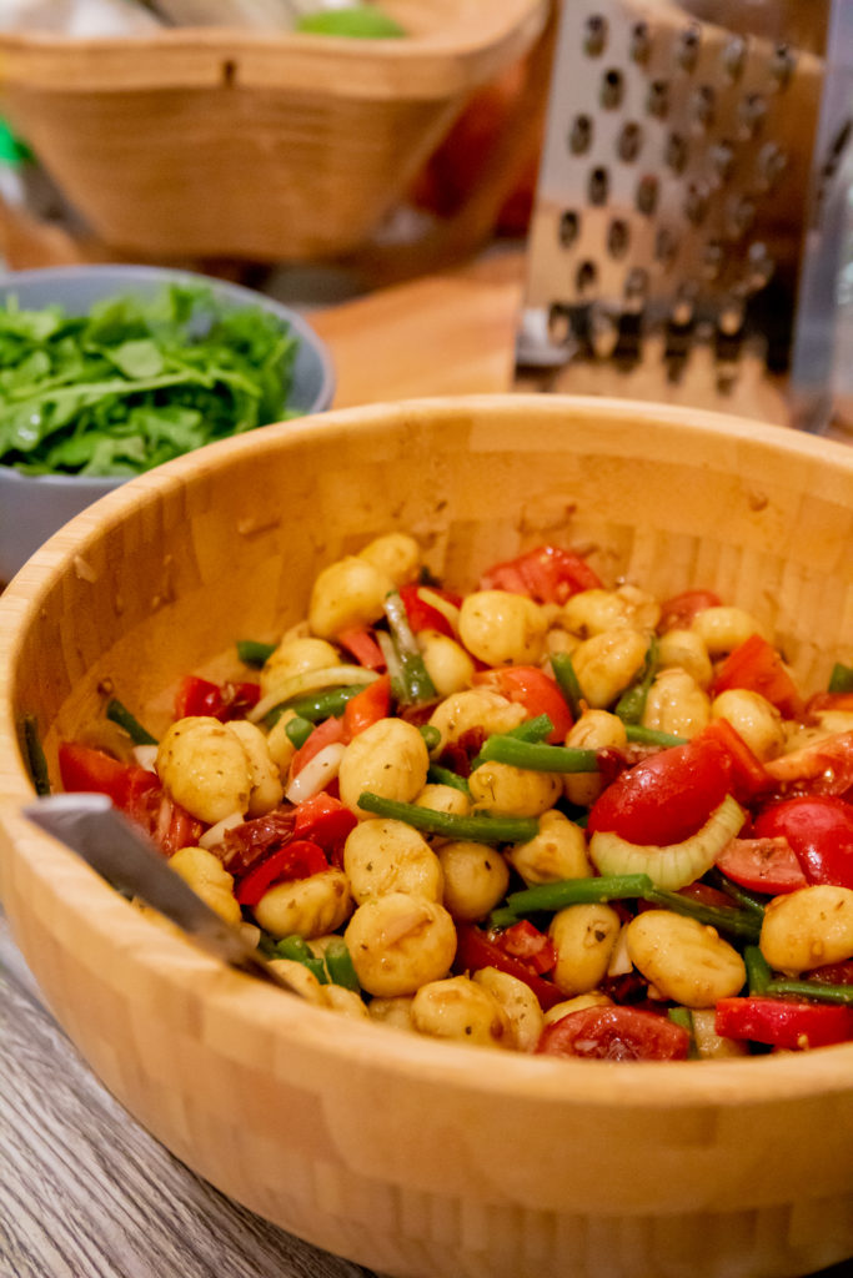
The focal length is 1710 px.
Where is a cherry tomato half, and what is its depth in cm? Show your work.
Pixel: (616, 1035)
Edges: (541, 1034), (690, 1038)
Apparent size = √((690 − 541)² + (1038 − 1034)²) = 149 px
Real size ≈ 3.3 cm
Depth = focal length × real size ÷ apparent size = 1710 × 3.3 ÷ 149 = 37.9 cm
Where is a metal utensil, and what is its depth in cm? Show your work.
Pixel: (144, 875)
Edges: (46, 796), (302, 996)
Apparent size = √((302 − 46)² + (996 − 796)²) = 325 px
Real size ≈ 6.0 cm
Depth = focal length × real size ÷ apparent size = 1710 × 6.0 ÷ 325 = 31.6 cm
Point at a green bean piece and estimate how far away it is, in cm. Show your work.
Pixel: (453, 821)
Edges: (359, 805), (535, 836)
Apparent size = √((535 − 359)² + (836 − 805)²) = 179 px
Real size ≈ 4.4 cm
Depth = focal length × real size ÷ apparent size = 1710 × 4.4 ÷ 179 = 42.0 cm
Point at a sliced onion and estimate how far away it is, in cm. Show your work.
Pixel: (670, 855)
Edges: (596, 868), (741, 828)
Apparent size = √((741 − 596)² + (868 − 828)²) = 150 px
Real size ≈ 3.6 cm
Depth = focal length × real size ÷ apparent size = 1710 × 3.6 ÷ 150 = 41.0 cm
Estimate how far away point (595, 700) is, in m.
0.460
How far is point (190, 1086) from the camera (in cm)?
31.6
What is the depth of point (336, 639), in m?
0.487
